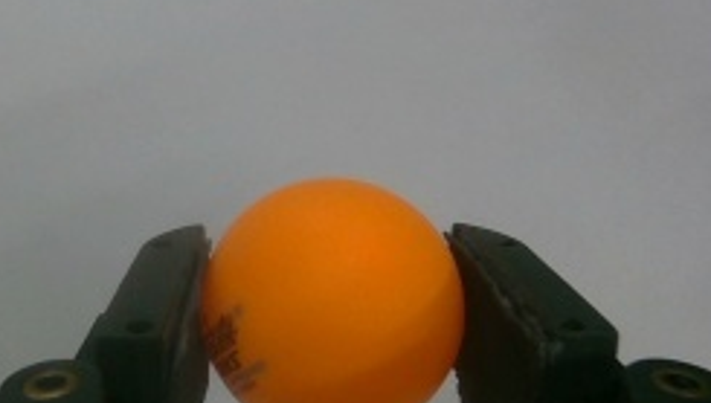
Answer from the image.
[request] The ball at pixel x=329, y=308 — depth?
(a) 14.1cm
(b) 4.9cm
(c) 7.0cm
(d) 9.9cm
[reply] c
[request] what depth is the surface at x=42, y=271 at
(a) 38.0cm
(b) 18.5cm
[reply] b
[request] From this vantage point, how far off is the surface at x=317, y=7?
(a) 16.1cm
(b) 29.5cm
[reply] b
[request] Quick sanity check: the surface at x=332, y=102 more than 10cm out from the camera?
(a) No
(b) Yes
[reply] b
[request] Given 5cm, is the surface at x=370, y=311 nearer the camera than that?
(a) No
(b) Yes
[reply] a
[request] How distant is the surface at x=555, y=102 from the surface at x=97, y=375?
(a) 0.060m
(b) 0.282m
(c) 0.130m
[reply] b
